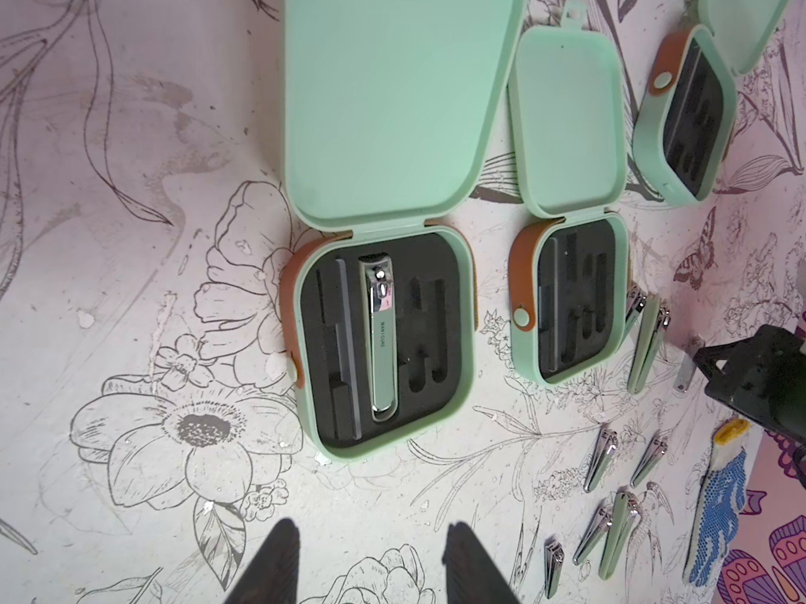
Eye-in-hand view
Operator: In the gripper's camera frame: up or down to point at the small clipper seen at 377,270?
Robot: Up
Operator: how much further forward from fingertips to the small clipper seen at 377,270
I need it in cm.
Robot: About 12.7 cm
